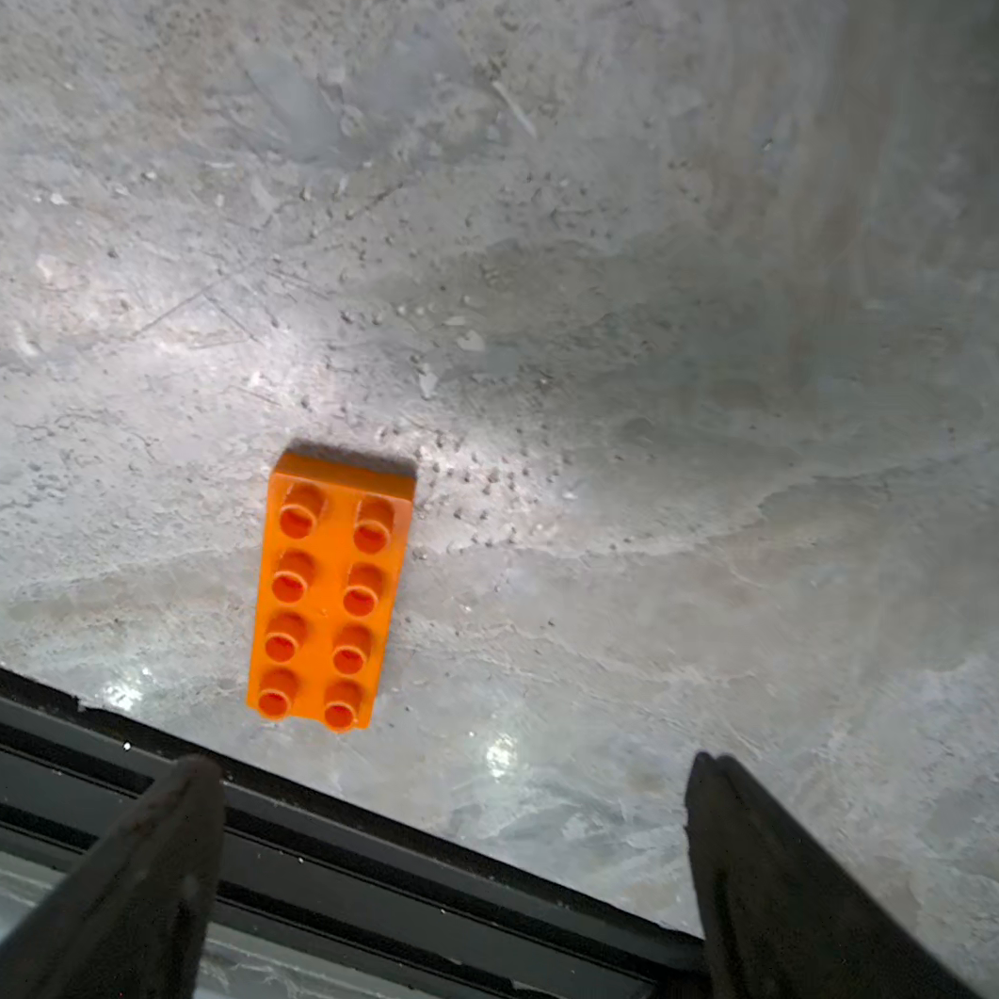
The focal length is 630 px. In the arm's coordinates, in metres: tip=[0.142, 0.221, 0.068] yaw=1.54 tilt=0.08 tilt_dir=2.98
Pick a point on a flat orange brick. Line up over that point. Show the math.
Flat orange brick: pixel (328, 593)
Where the gripper would land: (445, 547)
Offset right in the image ≈ -0.028 m
Offset up in the image ≈ -0.006 m
Image right, in the arm's axes = (cos(yaw), sin(yaw)) = (cos(1.54), sin(1.54)) = (0.031, 1.000)
Image up, in the arm's axes = (-sin(yaw), cos(yaw)) = (-1.000, 0.031)
Move = offset right × image right + offset up × image up = -0.028 × (0.031, 1.000) + (-0.006) × (-1.000, 0.031) = (0.005, -0.028) m
Target = tip + move = (0.142, 0.221) + (0.005, -0.028) = (0.147, 0.193) m
Length of the move = √(0.005² + (-0.028)²) = 0.028 m
Lined up before moving (within 0.02 m)? 0.028 ≥ 0.02, so no
